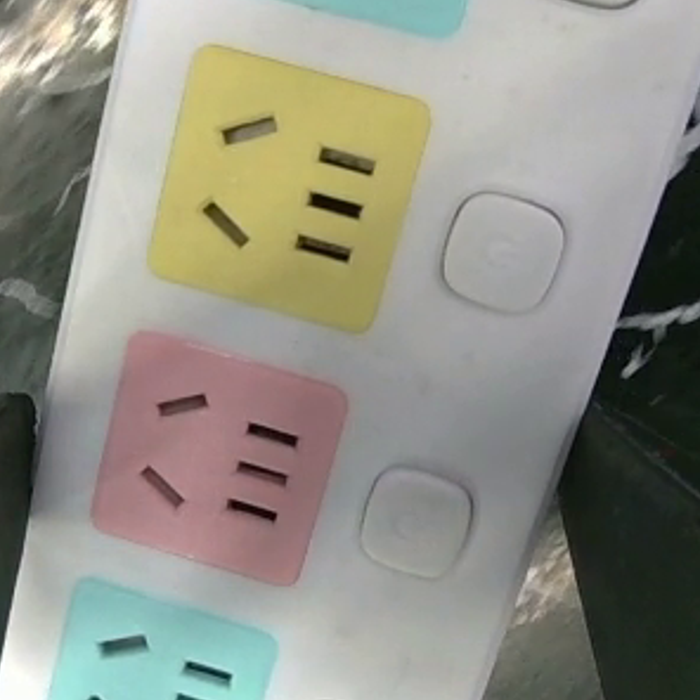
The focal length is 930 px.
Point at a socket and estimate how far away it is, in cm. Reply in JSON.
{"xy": [488, 72], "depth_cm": 12.0}
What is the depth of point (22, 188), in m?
0.164
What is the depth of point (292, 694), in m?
0.137
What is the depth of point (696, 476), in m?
0.104
